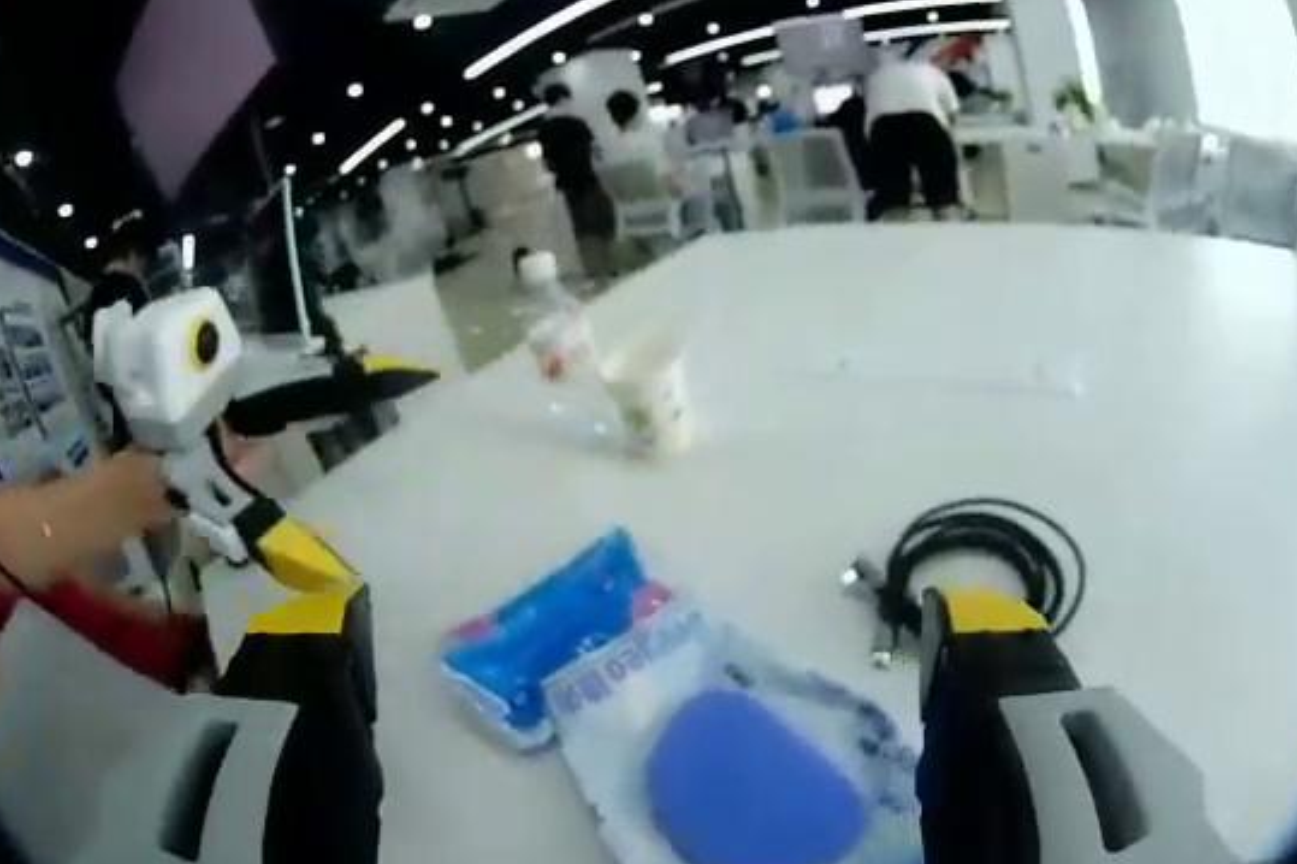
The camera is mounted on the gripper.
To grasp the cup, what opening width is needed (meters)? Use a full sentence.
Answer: The true width of the cup is 0.060 metres.
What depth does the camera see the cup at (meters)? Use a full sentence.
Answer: In camera coordinates, the cup has a depth of 0.403 metres.
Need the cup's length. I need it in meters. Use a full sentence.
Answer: Taking its longest dimension, the cup measures about 0.096 metres.
